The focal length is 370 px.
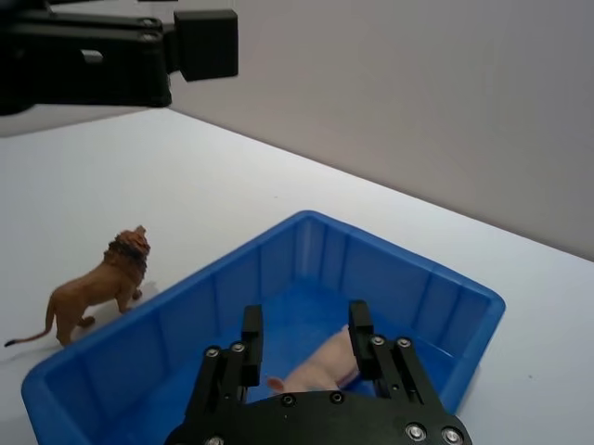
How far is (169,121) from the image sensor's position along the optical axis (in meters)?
0.727

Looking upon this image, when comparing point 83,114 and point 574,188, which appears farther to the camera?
point 83,114

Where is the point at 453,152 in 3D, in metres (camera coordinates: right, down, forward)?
(0.203, -0.091, 0.470)

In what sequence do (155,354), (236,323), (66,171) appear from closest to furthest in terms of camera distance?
(155,354) → (236,323) → (66,171)

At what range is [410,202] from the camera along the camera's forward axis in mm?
507

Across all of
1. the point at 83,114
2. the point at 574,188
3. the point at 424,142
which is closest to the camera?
the point at 574,188

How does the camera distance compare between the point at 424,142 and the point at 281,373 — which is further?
the point at 424,142

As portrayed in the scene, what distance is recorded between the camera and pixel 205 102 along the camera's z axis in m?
0.739

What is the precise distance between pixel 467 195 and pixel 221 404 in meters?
0.450

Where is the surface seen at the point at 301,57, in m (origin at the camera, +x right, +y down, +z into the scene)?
(0.008, -0.254, 0.556)

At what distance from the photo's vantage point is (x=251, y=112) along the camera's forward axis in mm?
669

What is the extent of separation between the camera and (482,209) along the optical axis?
474 mm

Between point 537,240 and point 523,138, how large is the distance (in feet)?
0.420

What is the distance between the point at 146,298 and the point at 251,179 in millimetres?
253

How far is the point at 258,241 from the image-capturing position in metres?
0.292

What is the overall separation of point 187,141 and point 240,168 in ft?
0.485

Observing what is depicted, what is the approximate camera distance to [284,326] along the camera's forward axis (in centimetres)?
30.8

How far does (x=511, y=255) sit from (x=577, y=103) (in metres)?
0.171

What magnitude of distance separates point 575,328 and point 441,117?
0.276m

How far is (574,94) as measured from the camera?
36.9cm

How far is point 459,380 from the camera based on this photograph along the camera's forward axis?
197 millimetres

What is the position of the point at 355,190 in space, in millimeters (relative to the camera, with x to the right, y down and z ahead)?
(86, -47, 528)

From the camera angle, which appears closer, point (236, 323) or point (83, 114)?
point (236, 323)
